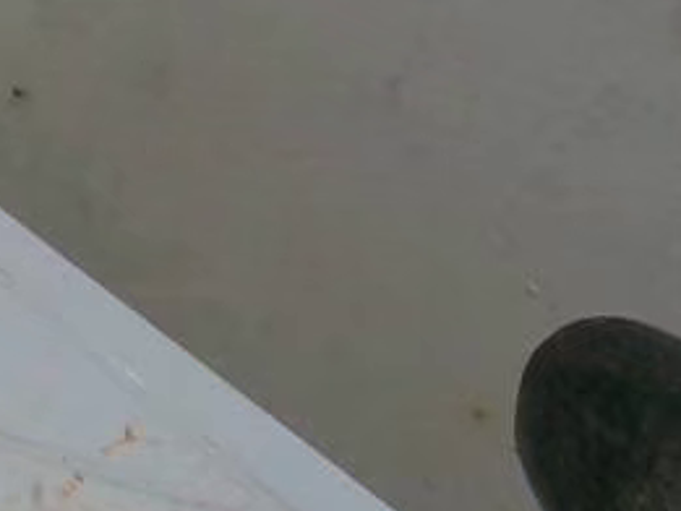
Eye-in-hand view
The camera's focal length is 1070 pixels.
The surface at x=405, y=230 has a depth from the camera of 46.6 centimeters.
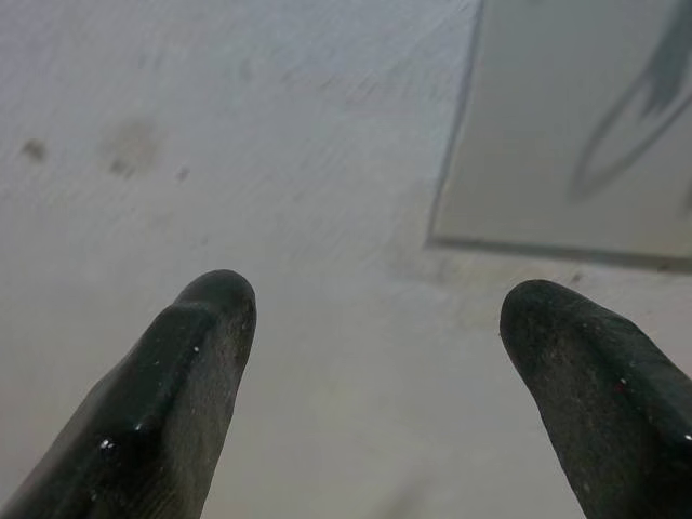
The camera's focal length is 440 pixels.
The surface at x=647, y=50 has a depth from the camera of 19.8 centimeters.
